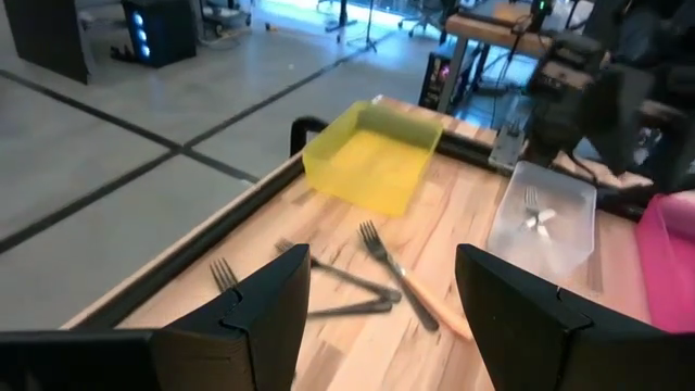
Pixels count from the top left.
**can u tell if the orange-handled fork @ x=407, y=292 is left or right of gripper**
Confirmed: right.

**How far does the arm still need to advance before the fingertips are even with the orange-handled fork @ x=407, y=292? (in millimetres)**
Estimated 281 millimetres.

